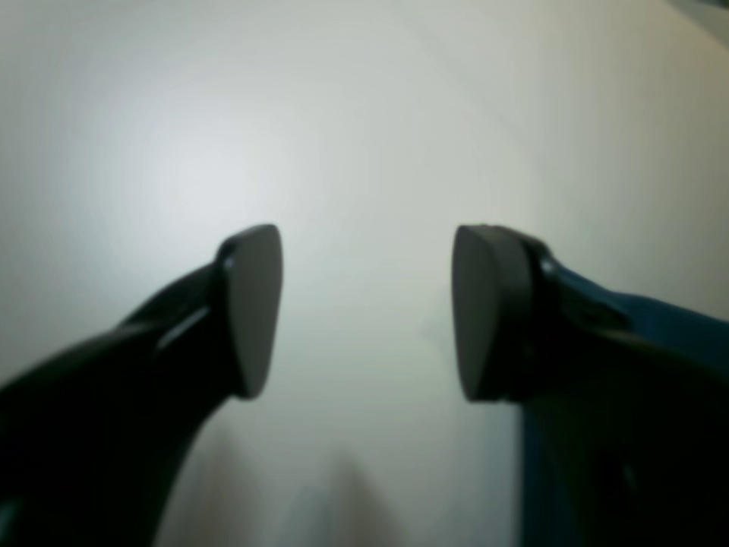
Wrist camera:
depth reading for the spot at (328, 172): 24.9 centimetres
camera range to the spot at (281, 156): 24.2 centimetres
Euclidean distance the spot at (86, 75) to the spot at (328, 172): 13.7 centimetres
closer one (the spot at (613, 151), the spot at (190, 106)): The spot at (190, 106)
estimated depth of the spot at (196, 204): 21.5 centimetres
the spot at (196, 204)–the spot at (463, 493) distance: 20.2 centimetres
